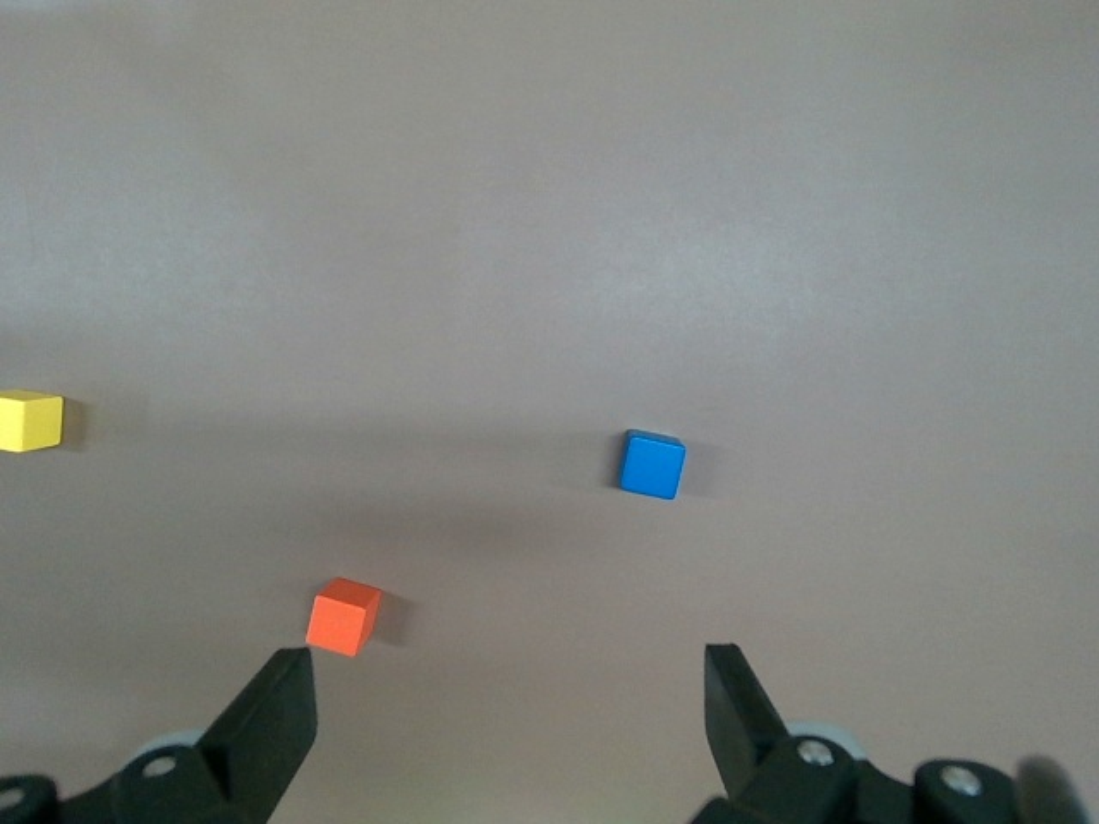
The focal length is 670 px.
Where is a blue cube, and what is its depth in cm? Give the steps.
Pixel: (653, 464)
Endpoints: (622, 459), (683, 471)
Span in pixels = sqrt((683 - 622)^2 + (471 - 459)^2) = 62 px
Actual span ≈ 5.4 cm
Depth = focal length * actual span / span in pixels = 670 * 5.4 / 62 = 58.4 cm
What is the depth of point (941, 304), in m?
0.60
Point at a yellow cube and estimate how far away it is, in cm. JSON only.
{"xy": [31, 421], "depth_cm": 62.4}
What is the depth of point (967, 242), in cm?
59.3
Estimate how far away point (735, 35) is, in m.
0.58
